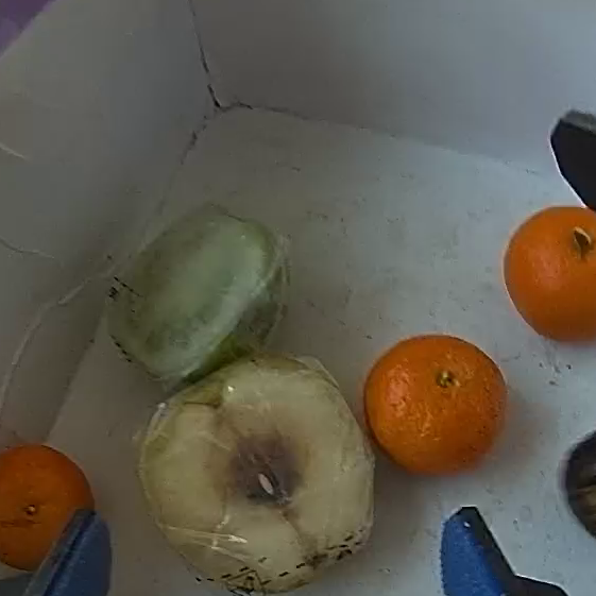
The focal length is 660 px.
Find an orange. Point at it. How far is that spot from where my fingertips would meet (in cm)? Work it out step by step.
Where the fingertips would meet: pixel (273, 530), depth ≈ 13.1 cm
Orange: pixel (432, 395), depth ≈ 17.3 cm
Ahead = object depth - fingertip depth = 17.3 - 13.1 = 4.2 cm
Right of the fingertips ≈ 4.3 cm
Down from the fingertips ≈ -2.5 cm
Distance = √(ahead² + right² + down²) = √(4.2² + 4.3² + (-2.5)²) = 6.5 cm
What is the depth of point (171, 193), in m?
0.25
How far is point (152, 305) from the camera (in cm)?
19.5
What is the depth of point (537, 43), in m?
0.19
